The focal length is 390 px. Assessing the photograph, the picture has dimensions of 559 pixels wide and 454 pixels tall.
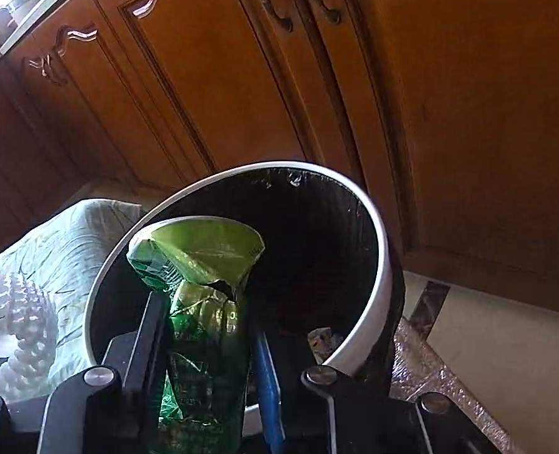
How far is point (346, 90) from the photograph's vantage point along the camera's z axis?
499 mm

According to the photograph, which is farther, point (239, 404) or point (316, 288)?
point (316, 288)

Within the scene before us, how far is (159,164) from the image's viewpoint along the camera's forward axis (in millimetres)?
1005

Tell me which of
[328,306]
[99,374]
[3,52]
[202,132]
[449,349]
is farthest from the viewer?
[3,52]

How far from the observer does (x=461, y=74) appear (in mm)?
385

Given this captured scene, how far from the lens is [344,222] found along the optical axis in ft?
0.88

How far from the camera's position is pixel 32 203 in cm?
136.9

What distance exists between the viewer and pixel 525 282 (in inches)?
21.21

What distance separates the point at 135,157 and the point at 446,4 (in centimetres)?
95.2

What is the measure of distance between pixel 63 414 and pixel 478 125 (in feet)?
1.60

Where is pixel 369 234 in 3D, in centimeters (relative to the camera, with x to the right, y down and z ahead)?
(5.6, 0.5, 23.3)

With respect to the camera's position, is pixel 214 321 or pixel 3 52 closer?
pixel 214 321

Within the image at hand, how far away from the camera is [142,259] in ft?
0.41

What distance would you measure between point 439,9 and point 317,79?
20.8 cm

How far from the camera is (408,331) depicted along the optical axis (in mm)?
449

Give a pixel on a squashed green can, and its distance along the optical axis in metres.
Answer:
(200, 325), 0.105 metres

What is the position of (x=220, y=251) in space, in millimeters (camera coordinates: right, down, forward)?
(-19, 8, 123)
